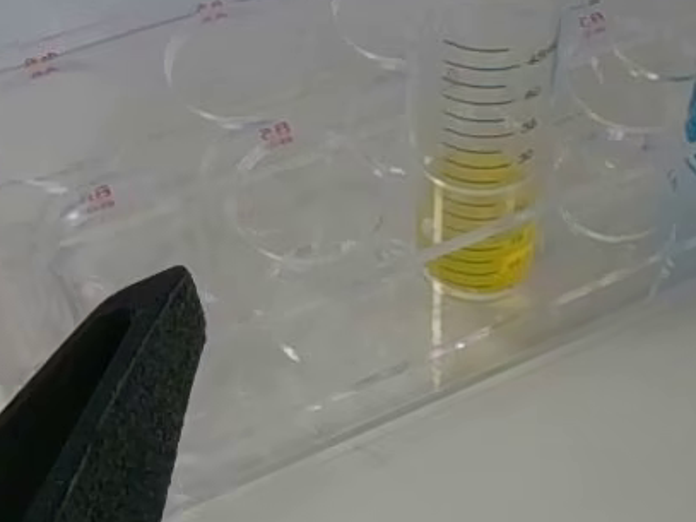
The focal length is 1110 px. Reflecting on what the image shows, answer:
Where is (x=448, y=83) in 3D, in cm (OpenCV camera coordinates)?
(1.9, -3.2, 19.9)

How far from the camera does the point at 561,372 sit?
0.910ft

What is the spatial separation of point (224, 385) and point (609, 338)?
0.321ft

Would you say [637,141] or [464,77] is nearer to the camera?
[464,77]

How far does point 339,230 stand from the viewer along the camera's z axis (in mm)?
300

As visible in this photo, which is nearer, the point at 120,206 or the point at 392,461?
the point at 392,461

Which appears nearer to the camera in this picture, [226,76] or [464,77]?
[464,77]

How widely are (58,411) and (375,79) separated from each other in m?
0.238

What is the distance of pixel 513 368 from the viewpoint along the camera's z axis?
0.914 ft

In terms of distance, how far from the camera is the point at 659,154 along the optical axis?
0.296 metres

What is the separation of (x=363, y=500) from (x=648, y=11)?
173mm

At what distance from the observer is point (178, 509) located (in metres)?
0.265

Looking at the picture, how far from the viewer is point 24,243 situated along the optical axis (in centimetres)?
30.5

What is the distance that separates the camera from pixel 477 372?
278mm

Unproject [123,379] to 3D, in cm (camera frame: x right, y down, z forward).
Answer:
(-1.9, 1.1, 10.2)

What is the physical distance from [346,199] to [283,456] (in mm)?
74

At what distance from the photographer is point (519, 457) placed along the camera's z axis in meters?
0.267
